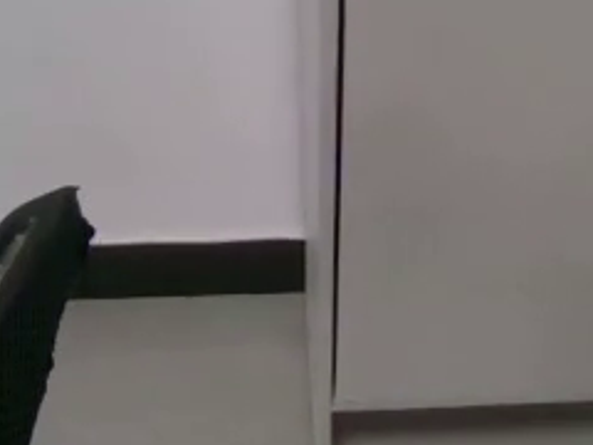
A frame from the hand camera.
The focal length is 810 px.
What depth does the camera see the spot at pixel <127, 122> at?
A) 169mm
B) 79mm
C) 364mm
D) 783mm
D
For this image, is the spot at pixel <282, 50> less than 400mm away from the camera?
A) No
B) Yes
A
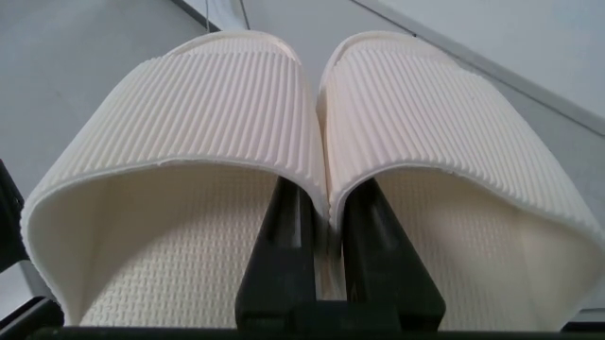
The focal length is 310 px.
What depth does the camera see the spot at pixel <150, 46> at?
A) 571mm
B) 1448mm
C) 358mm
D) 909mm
B
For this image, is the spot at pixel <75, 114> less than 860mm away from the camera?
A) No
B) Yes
A
